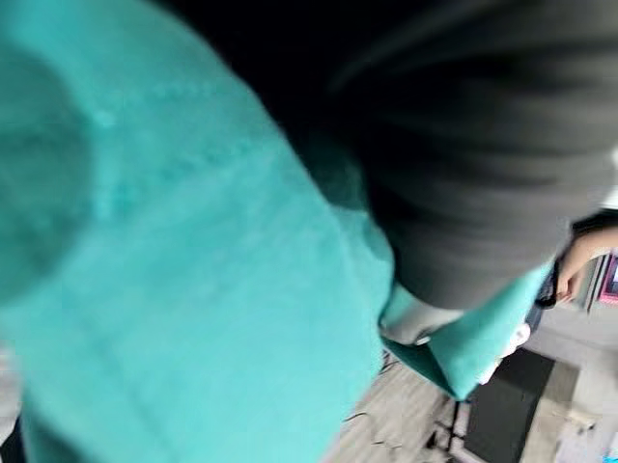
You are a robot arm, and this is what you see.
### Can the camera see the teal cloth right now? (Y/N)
Y

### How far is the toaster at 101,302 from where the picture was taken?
Toaster not found

